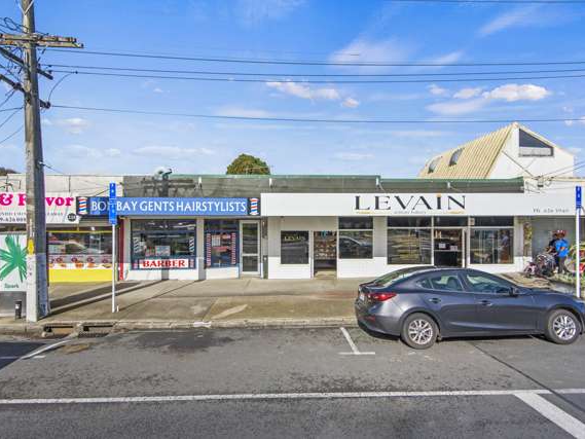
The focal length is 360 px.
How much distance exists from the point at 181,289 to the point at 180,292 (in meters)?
0.52

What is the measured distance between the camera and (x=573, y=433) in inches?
153

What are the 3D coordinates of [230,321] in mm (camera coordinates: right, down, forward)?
(-1475, 2433, 8658)

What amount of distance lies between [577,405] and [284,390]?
371 cm

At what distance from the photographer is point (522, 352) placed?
256 inches

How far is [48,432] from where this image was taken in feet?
13.2

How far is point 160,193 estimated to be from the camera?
1437 cm

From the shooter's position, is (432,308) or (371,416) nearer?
(371,416)

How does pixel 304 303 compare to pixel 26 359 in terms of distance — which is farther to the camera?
pixel 304 303

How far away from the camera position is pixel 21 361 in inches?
252

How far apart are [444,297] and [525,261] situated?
35.0 ft

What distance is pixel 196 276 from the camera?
14.6 m

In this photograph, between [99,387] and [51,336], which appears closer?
[99,387]

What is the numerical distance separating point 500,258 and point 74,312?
15527 millimetres

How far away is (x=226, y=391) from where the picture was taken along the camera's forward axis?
5051 mm

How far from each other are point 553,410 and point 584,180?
1446 centimetres

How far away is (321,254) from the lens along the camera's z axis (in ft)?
49.0

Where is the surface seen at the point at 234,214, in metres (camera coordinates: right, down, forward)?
(-2.14, -0.19, 13.47)

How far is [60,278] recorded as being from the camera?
14.3 metres

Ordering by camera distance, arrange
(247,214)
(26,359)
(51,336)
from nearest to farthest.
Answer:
(26,359), (51,336), (247,214)

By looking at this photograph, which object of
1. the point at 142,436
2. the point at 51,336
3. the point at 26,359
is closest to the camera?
the point at 142,436

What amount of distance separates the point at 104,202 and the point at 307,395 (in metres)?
11.3

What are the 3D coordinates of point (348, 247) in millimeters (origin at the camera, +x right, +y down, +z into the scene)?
(2275, 1142, 14864)
